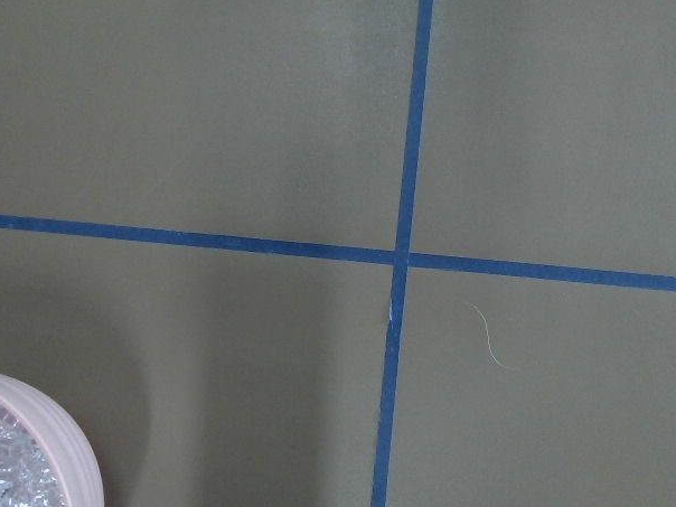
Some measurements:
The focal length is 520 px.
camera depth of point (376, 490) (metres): 0.360
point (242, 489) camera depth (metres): 0.366
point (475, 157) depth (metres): 0.369
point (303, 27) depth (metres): 0.384
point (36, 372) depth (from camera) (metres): 0.380
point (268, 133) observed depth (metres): 0.381
